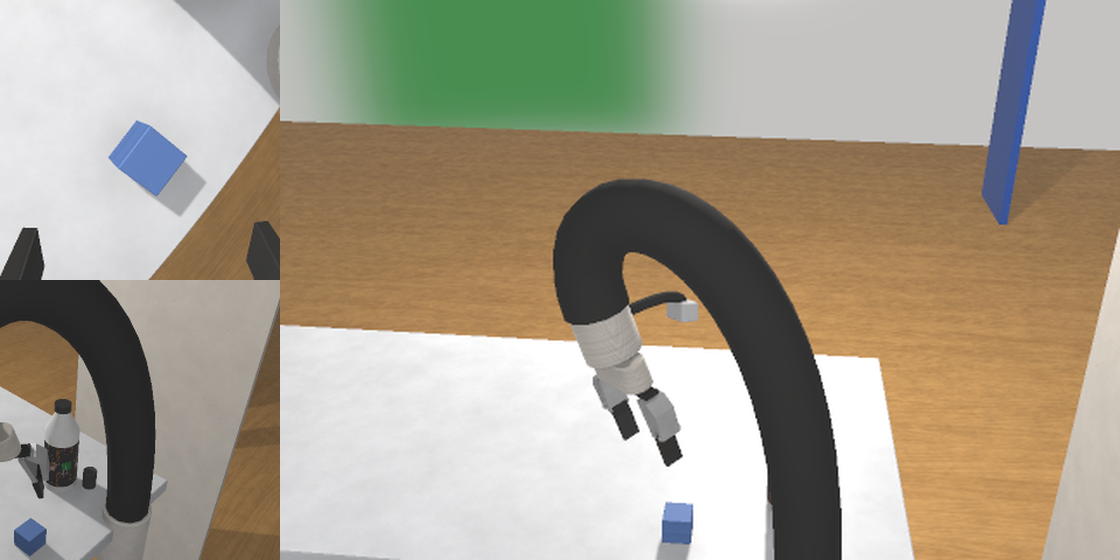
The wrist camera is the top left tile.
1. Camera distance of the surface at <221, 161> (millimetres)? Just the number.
296
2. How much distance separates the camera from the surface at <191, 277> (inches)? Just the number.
48.8
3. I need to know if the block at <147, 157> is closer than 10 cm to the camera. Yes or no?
no
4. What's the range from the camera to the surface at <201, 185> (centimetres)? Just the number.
29.5
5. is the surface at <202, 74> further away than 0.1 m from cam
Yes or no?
yes
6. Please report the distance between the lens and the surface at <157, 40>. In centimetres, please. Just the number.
26.5
